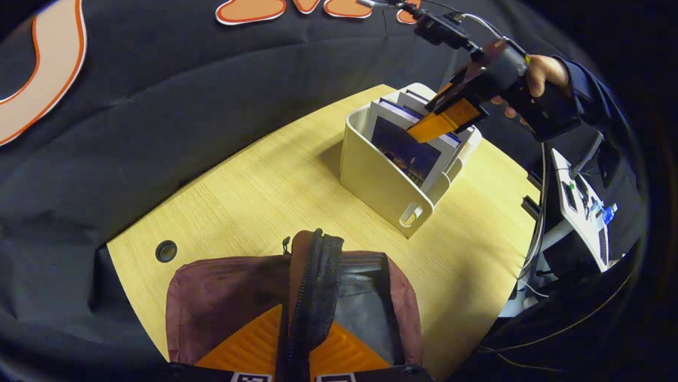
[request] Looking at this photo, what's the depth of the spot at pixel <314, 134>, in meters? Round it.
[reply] The camera is separated from the spot at pixel <314, 134> by 0.67 meters.
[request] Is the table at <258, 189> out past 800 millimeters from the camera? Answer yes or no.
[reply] no
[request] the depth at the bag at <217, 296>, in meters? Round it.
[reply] The bag at <217, 296> lies at roughly 0.29 meters from the camera.
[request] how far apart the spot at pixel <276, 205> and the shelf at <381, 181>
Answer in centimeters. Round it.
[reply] The segment joining the spot at pixel <276, 205> and the shelf at <381, 181> has a length of 23 centimeters.
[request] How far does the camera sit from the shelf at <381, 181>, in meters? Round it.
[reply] In this image, the depth of the shelf at <381, 181> is roughly 0.46 meters.
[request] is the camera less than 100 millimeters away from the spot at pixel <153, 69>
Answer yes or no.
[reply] no
